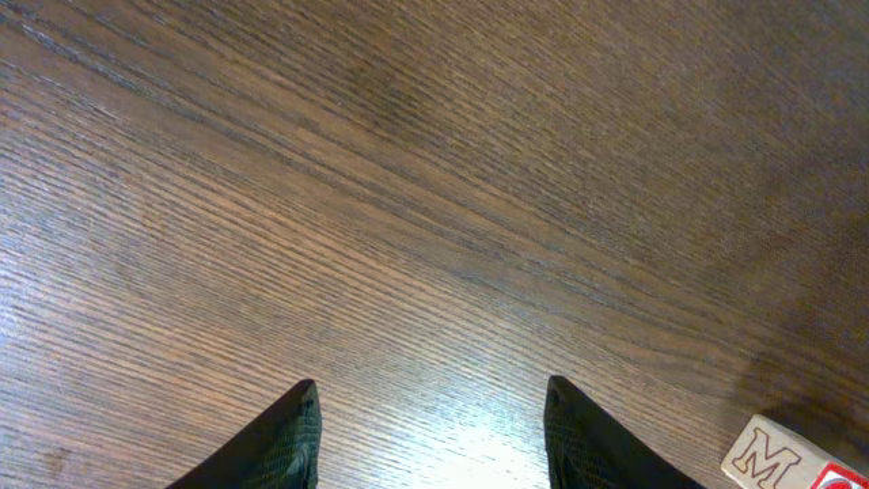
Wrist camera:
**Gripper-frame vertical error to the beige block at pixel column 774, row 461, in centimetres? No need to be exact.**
8 centimeters down in the tool frame.

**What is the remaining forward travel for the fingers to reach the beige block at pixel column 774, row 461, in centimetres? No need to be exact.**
5 centimeters or so.

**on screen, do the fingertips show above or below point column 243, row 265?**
In the picture, the fingertips are below point column 243, row 265.

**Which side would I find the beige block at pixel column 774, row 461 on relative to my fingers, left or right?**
It's right for the beige block at pixel column 774, row 461.

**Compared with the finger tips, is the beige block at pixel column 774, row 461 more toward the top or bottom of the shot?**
The beige block at pixel column 774, row 461 is closer to the bottom edge than the finger tips.

